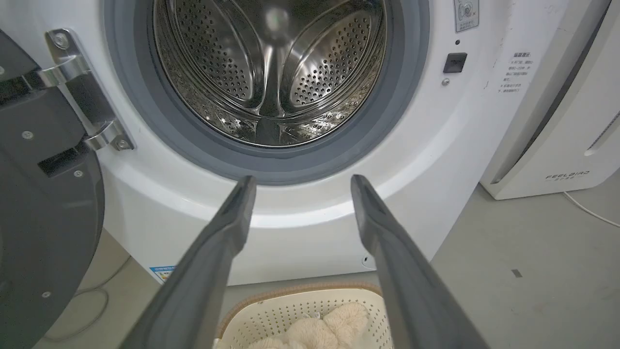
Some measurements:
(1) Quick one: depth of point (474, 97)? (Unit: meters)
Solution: The camera's distance to point (474, 97) comes out to 0.285 metres.
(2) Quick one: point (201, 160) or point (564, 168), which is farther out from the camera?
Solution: In terms of distance to the camera, between point (564, 168) and point (201, 160) the larger belongs to point (564, 168).
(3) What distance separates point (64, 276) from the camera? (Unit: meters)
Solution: In this image, the depth of point (64, 276) is roughly 0.269 metres.
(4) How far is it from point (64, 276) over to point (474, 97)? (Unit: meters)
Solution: Straight-line distance, point (64, 276) to point (474, 97): 0.538 metres.
